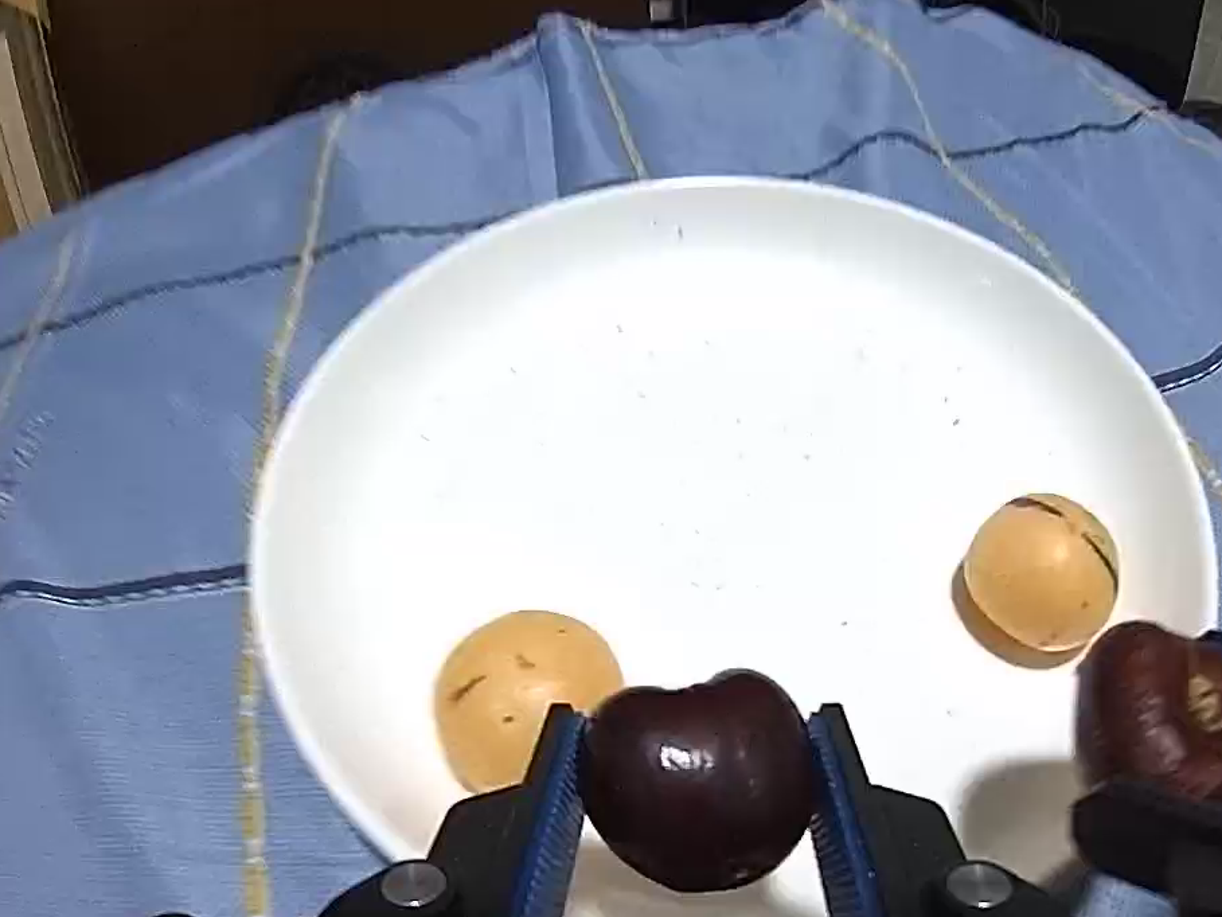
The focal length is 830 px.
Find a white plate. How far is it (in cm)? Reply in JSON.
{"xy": [731, 395], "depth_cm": 26.1}
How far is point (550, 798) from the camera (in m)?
0.10
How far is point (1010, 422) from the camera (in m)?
0.25
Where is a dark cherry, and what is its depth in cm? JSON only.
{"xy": [697, 795], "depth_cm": 10.1}
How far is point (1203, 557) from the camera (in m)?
0.19
